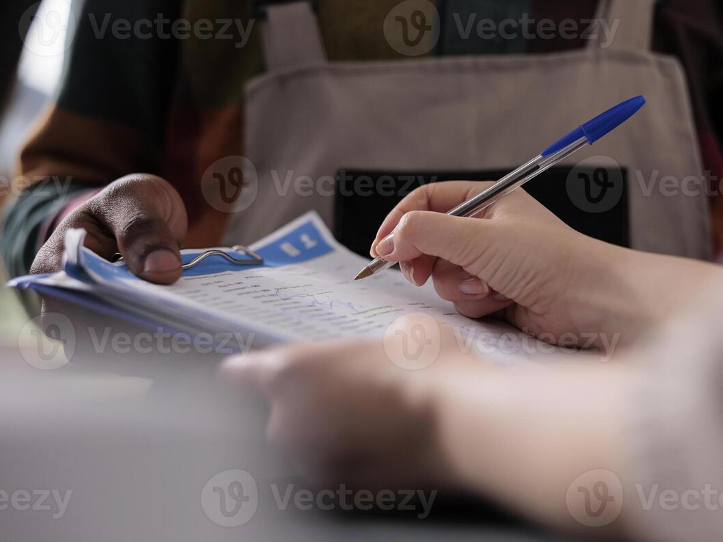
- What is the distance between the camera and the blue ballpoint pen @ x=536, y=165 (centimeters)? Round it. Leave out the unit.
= 46
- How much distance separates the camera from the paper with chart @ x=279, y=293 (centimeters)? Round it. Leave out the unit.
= 43
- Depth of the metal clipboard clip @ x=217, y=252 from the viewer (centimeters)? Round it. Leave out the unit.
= 47
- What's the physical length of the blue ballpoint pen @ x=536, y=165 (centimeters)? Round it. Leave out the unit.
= 16
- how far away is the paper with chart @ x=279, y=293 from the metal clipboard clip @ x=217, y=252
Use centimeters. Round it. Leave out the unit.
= 6
